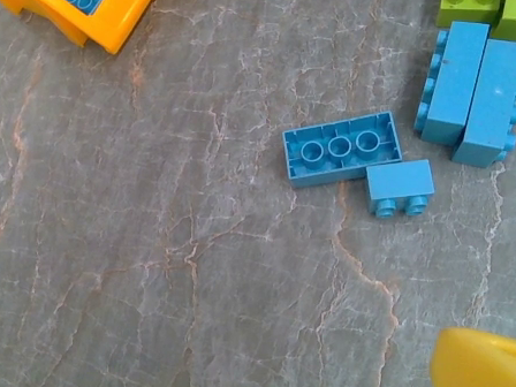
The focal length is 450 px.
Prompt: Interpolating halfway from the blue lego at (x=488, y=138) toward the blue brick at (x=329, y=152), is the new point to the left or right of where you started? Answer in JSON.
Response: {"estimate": "left"}

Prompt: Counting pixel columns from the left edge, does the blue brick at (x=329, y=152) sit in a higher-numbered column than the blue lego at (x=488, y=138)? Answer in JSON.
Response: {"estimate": "no"}

